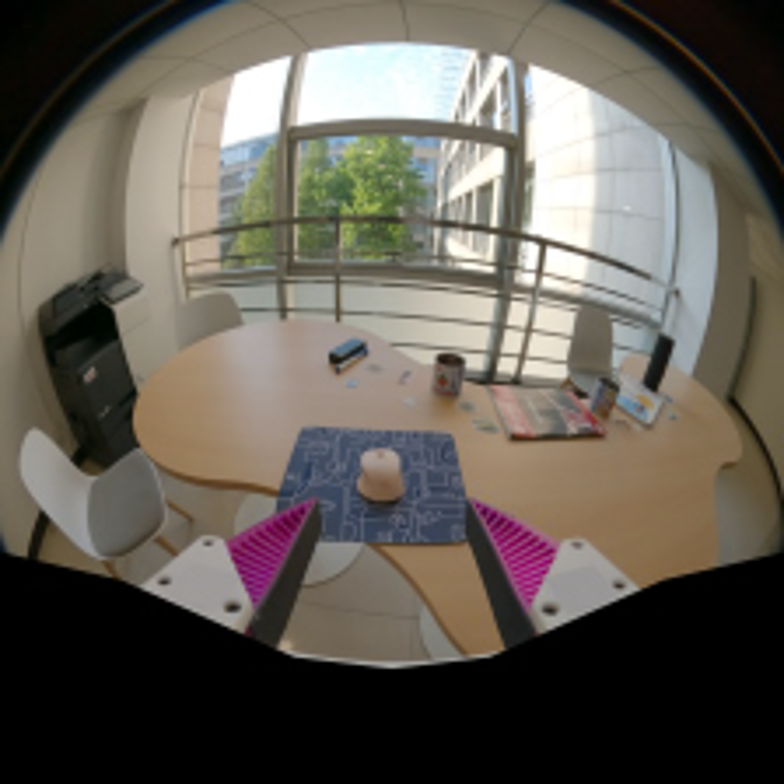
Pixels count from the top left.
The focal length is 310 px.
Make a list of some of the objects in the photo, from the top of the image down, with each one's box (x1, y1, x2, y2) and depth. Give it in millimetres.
1. white chair: [175, 290, 242, 350]; 1279 mm
2. white chair: [567, 304, 612, 396]; 1509 mm
3. dark mug: [434, 354, 466, 396]; 692 mm
4. red magazine: [490, 385, 606, 441]; 677 mm
5. blue patterned mat: [276, 427, 466, 542]; 519 mm
6. pink computer mouse: [357, 448, 406, 504]; 451 mm
7. white chair: [234, 494, 364, 584]; 1058 mm

